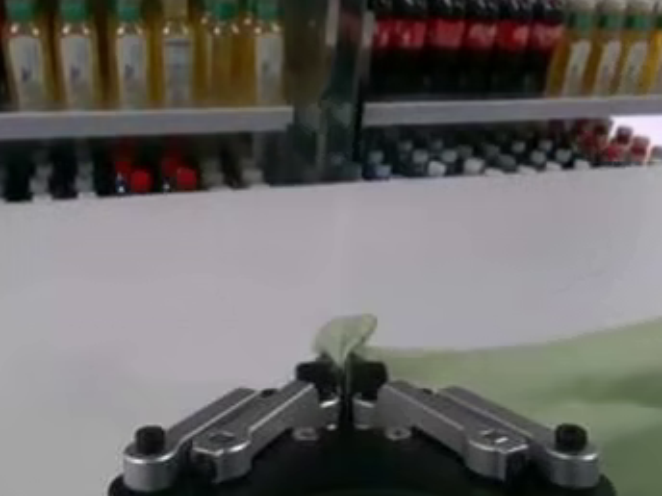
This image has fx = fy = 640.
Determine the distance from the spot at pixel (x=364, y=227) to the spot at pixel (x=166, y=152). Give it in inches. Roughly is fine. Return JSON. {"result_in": 27}
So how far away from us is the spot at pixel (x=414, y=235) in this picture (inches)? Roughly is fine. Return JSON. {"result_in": 21}
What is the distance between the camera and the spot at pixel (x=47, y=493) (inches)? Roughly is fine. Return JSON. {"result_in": 11}
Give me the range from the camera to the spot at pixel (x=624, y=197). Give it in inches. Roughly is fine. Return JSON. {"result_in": 26}
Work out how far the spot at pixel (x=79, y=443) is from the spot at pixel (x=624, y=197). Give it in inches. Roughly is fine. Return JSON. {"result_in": 22}
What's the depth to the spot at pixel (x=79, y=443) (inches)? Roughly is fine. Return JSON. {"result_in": 12}
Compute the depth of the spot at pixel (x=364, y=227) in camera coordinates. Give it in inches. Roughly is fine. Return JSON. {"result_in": 21}
